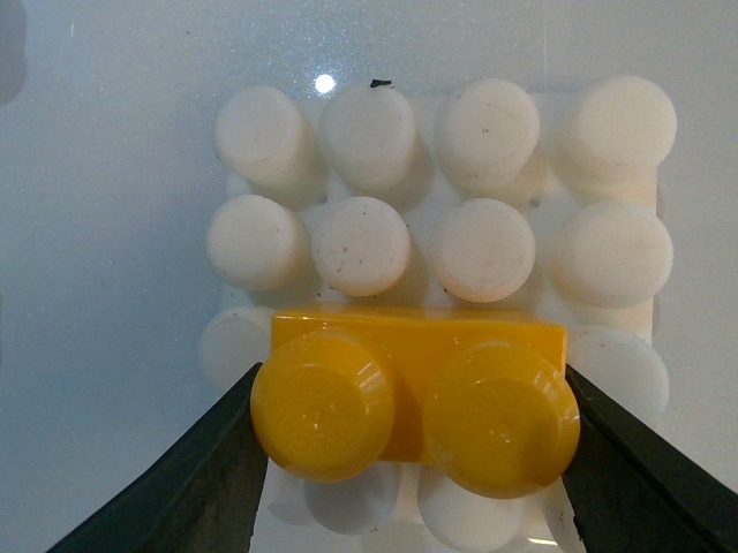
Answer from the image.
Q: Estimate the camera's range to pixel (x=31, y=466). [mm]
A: Approx. 169 mm
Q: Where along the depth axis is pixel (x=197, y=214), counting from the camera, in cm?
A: Approx. 15.8 cm
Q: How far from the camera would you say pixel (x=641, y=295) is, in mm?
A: Approx. 101 mm
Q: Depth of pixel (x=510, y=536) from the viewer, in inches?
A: Approx. 4.2 in
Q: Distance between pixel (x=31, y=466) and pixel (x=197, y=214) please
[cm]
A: Approx. 11.3 cm
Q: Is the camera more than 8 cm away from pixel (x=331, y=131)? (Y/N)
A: Y
